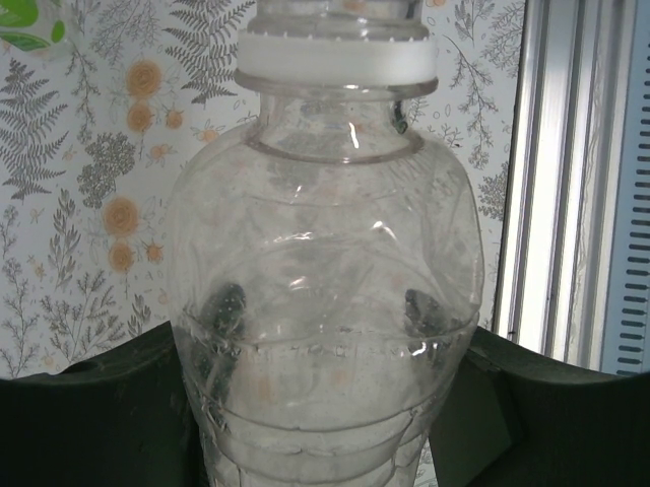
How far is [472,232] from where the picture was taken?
1.190 feet

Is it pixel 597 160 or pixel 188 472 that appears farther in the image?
pixel 597 160

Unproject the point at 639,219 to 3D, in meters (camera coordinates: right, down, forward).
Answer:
(0.279, -0.022, 0.345)

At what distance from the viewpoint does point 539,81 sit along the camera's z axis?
359 mm

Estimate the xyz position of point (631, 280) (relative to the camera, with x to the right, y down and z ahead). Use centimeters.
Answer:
(27.1, 3.2, 34.4)

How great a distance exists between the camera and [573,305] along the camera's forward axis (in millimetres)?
351

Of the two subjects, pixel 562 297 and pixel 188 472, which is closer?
pixel 188 472

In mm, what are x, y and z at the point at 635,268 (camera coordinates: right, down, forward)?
(275, 21, 344)

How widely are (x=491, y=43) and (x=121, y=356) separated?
1.332ft

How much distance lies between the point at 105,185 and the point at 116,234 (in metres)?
0.055

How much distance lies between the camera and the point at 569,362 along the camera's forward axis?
1.150 ft

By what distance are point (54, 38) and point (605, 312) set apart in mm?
589

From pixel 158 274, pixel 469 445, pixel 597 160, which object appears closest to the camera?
pixel 469 445

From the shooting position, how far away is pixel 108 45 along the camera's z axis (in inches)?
16.63

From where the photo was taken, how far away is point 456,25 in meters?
0.370

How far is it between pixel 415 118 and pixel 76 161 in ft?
1.173

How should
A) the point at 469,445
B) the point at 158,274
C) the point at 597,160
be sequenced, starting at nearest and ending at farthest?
the point at 469,445 → the point at 597,160 → the point at 158,274

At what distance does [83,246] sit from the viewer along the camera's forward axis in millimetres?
421

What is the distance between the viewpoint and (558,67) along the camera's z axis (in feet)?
1.171

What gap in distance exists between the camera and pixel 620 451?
0.042m

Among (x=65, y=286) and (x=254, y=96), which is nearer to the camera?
(x=254, y=96)

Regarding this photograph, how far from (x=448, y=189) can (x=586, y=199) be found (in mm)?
121

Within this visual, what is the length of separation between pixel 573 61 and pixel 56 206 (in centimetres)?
53.4
